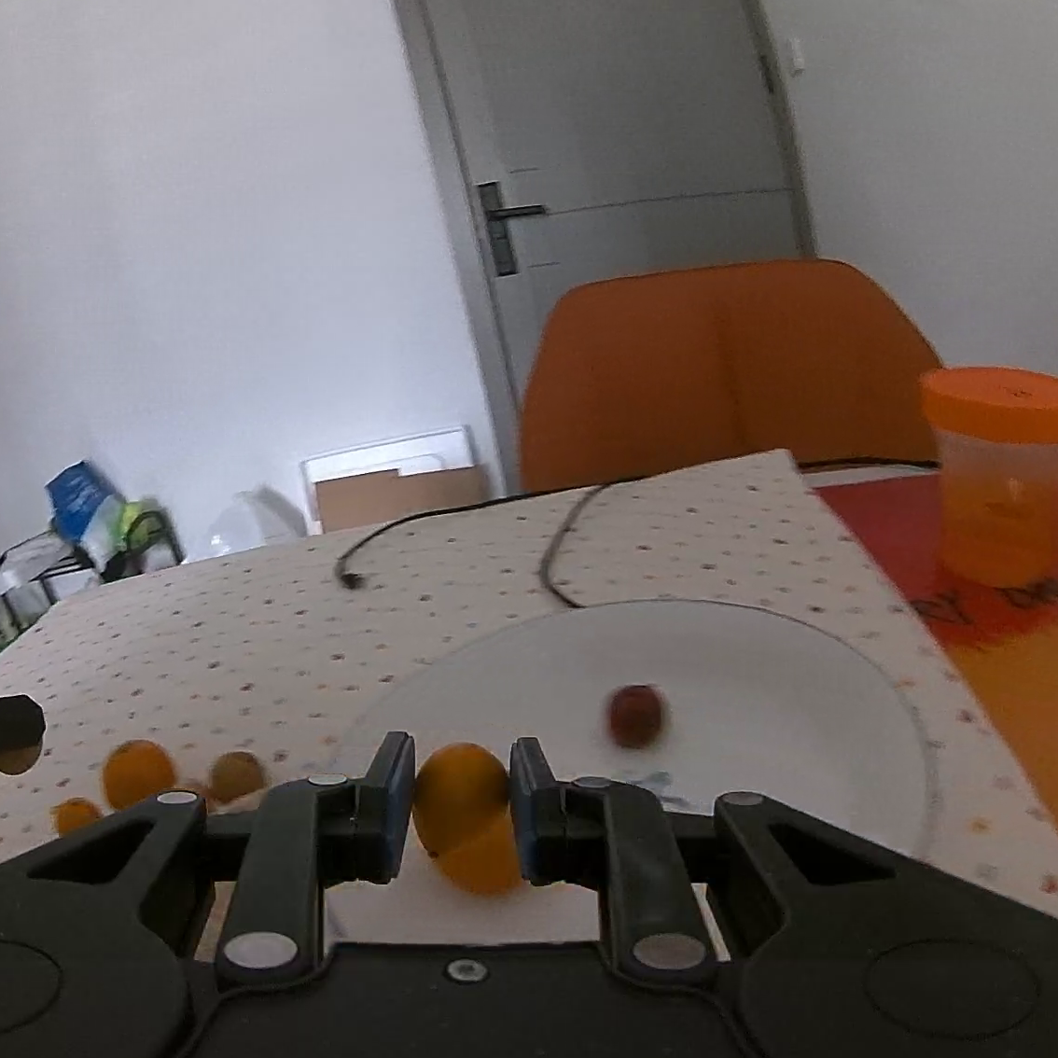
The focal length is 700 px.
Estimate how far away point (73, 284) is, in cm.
165.3
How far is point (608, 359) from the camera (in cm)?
68.5
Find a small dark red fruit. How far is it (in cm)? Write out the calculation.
Location: (636, 715)
Edge pixels: (605, 717), (667, 717)
Apparent size = 667 − 605 = 62 px
Real size ≈ 2.5 cm
Distance from the camera = focal length × real size ÷ apparent size = 700 × 2.5 ÷ 62 = 28.2 cm
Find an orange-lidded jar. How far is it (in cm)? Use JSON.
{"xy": [1003, 472], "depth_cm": 28.0}
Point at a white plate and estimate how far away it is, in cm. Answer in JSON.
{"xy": [774, 677], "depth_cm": 25.9}
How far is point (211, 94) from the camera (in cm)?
139.7
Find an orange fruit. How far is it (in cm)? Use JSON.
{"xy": [468, 817], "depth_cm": 12.0}
